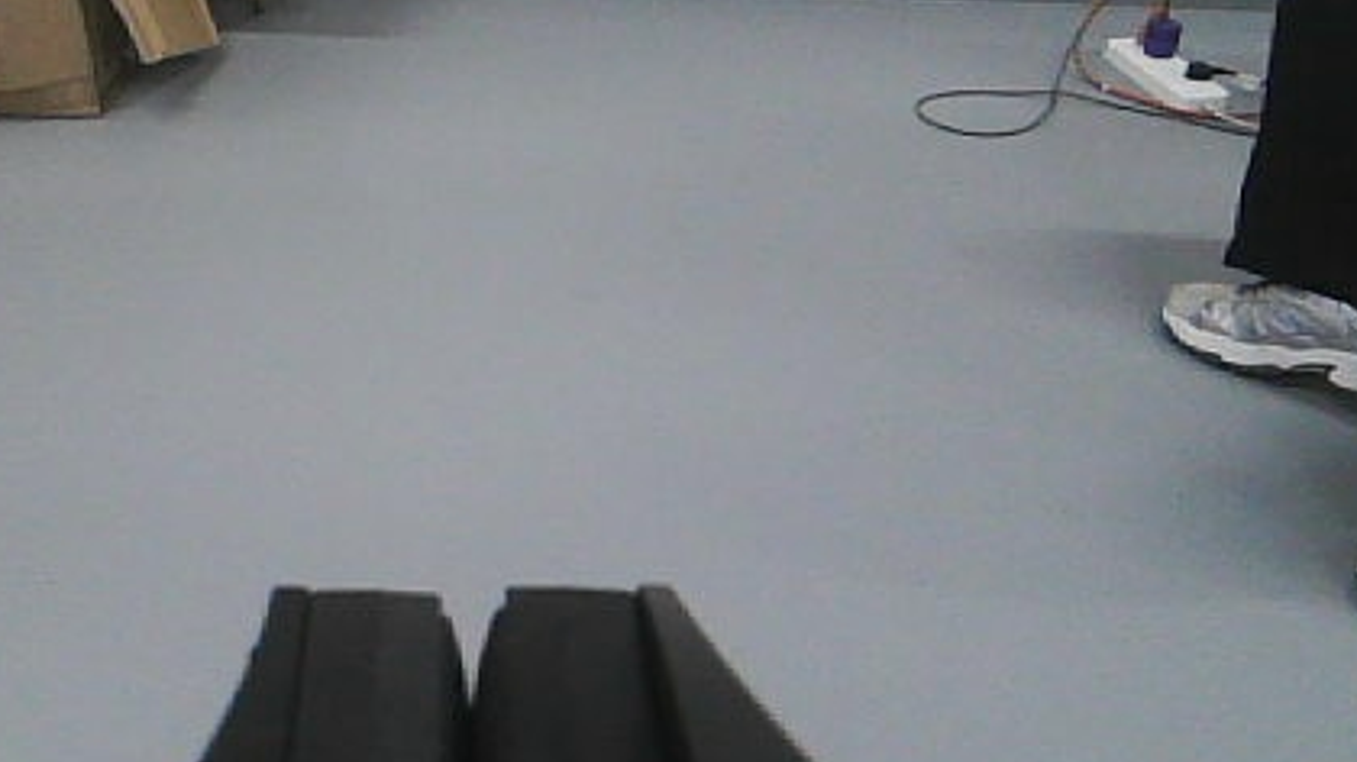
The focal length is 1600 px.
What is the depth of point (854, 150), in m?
2.231
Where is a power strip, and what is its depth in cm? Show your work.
Pixel: (1164, 82)
Edges: (1105, 54), (1225, 102)
Size in the image = sqrt((1225 - 1105)^2 + (102 - 54)^2) = 129 px
Real size ≈ 18.8 cm
Depth = focal length * real size / size in the image = 1600 * 18.8 / 129 = 233.2 cm
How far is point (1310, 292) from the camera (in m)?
1.735
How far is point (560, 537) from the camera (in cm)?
151.6
